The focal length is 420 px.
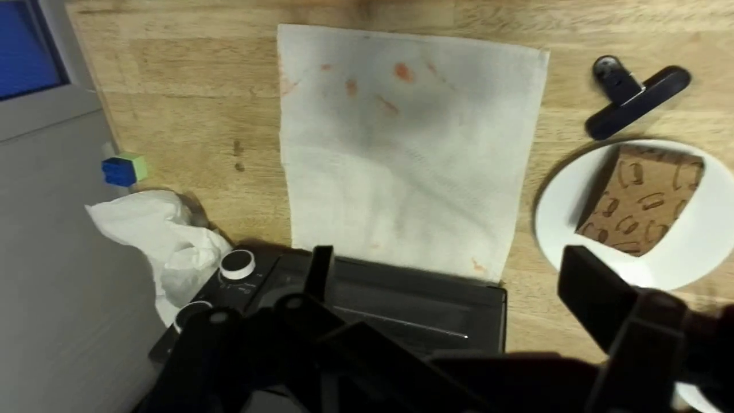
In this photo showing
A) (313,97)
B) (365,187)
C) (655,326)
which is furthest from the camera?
(365,187)

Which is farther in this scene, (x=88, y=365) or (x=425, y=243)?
(x=88, y=365)

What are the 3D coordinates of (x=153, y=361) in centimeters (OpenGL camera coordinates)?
(-22.4, -15.7, -43.7)

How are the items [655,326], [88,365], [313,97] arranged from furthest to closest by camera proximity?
[88,365] > [313,97] > [655,326]

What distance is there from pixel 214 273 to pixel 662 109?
0.510 m

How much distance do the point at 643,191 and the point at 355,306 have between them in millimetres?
304

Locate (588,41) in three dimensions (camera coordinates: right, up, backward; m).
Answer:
(0.187, 0.145, -0.361)

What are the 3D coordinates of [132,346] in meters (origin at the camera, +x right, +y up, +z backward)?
(-0.960, -0.554, -1.699)

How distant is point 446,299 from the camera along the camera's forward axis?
1.557ft

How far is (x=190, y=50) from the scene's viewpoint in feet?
1.580

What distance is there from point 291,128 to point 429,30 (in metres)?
0.189

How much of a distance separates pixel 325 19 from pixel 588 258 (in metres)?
0.365

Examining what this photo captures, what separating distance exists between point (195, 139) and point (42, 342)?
1.249 m

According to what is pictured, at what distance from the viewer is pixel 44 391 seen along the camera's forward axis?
136.5cm

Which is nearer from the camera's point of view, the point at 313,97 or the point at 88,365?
the point at 313,97

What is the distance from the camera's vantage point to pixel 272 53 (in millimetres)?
453

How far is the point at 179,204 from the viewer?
0.572m

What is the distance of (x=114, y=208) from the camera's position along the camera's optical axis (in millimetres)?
562

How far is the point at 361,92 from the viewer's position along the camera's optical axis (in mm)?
442

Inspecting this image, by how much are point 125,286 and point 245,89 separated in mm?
1458

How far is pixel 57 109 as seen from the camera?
120.1 centimetres

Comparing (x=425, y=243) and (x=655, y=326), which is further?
(x=425, y=243)

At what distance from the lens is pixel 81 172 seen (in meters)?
1.407
